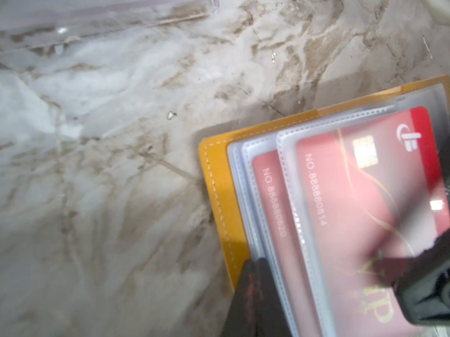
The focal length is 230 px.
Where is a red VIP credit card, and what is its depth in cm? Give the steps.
Position in the image: (371, 173)
Edges: (315, 242), (448, 213)
Span in pixels = √((448 - 315)² + (242 - 213)²) = 136 px
Actual span ≈ 5.5 cm
Depth = focal length · actual span / span in pixels = 230 · 5.5 / 136 = 9.3 cm
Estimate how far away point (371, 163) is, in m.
0.089
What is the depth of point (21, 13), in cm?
8.7
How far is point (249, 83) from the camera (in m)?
0.120
